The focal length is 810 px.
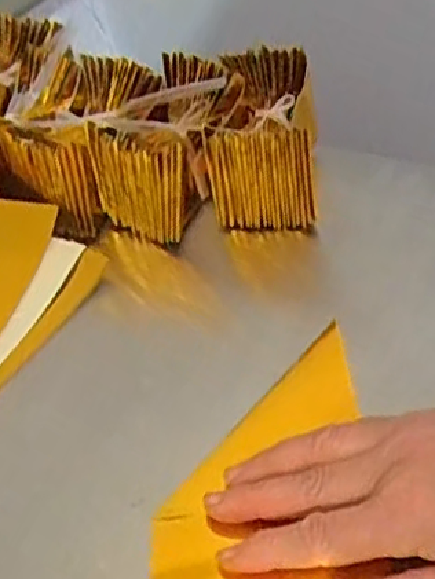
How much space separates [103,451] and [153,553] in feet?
0.22

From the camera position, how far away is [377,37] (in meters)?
0.81

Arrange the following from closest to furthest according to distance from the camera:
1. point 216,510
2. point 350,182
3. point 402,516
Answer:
point 402,516, point 216,510, point 350,182

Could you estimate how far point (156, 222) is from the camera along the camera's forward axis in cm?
50.9

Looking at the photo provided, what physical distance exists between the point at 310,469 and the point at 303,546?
0.113ft

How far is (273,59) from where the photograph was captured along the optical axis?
51.8 cm

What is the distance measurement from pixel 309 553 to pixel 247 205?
0.756ft

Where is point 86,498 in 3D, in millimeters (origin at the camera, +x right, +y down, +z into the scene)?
(-64, 102, 407)

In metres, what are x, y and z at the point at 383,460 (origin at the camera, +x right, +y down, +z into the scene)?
(0.073, 0.075, 0.356)

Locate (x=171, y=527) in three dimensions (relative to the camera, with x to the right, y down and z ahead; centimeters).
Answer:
(-2.1, 11.1, 38.5)

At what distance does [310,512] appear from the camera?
360 millimetres

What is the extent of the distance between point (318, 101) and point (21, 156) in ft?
1.74

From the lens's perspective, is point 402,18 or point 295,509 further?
point 402,18

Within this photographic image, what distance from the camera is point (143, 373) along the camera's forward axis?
0.46 meters

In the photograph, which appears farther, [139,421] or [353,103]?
[353,103]

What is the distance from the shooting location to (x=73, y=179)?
508 mm

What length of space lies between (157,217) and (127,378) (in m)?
0.11

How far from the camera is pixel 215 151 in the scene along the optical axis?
48.4cm

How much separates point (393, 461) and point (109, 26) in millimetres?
730

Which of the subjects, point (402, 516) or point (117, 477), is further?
point (117, 477)

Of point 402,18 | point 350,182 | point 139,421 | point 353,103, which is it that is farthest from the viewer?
point 353,103

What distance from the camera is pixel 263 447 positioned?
1.323 feet

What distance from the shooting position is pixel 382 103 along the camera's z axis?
917 mm
